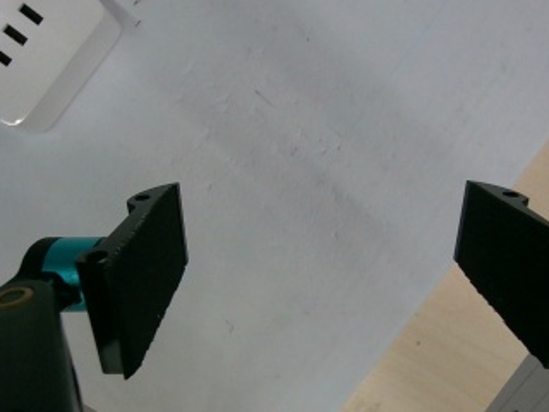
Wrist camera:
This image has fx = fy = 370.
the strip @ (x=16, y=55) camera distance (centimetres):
20.3
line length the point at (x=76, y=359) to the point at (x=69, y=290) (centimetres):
21.7
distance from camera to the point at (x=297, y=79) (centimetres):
24.6
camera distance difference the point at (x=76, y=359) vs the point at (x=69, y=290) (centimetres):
17.7
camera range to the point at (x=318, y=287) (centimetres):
26.0
